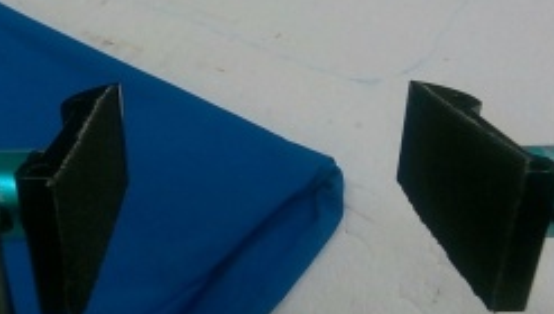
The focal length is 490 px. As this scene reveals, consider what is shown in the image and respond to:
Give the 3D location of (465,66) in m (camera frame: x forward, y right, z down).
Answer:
(0.244, 0.089, -0.044)

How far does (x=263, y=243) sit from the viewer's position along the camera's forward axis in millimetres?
186

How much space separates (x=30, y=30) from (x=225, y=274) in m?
0.209

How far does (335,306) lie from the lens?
0.583 ft

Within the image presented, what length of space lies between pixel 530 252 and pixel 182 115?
169mm

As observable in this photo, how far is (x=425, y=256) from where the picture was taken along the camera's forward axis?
7.37 inches

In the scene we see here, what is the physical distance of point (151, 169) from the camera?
0.692 feet

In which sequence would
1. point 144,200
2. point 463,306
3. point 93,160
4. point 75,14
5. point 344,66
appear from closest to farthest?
point 93,160 < point 463,306 < point 144,200 < point 344,66 < point 75,14

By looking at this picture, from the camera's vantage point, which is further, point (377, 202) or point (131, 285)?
point (377, 202)

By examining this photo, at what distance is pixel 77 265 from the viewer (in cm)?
7.7

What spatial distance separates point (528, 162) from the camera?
7.7 centimetres

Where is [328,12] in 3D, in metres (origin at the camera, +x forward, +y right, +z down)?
(0.278, 0.029, -0.083)

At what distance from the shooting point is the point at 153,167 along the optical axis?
0.211m

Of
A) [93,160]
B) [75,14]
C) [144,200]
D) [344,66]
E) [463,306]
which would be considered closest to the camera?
[93,160]

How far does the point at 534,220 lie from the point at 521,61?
0.189 metres

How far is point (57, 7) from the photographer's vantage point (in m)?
0.306

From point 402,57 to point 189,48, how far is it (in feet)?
0.372

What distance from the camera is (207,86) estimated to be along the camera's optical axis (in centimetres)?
24.8

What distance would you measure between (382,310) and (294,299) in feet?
0.097

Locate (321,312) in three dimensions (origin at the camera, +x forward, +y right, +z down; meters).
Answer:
(0.177, 0.015, 0.054)

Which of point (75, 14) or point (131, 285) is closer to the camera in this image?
point (131, 285)

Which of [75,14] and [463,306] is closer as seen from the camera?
[463,306]

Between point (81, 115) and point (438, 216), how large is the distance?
0.232 ft
